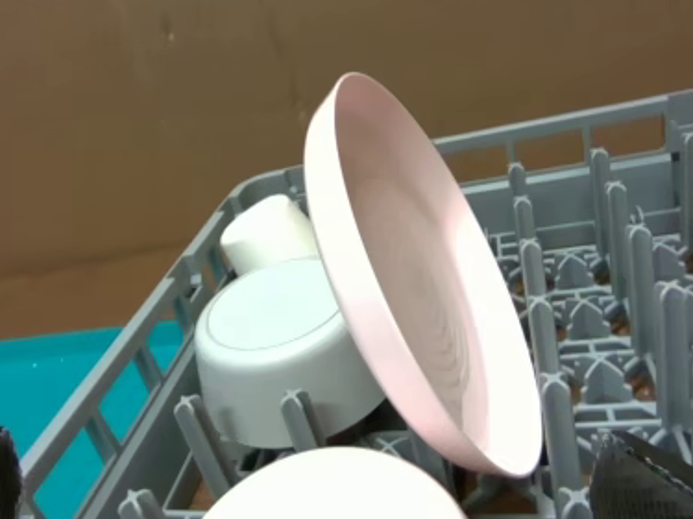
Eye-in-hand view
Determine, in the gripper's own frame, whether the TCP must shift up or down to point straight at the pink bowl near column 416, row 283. down
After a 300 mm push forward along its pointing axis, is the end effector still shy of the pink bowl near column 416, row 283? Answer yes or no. no
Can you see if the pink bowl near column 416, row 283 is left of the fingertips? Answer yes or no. no
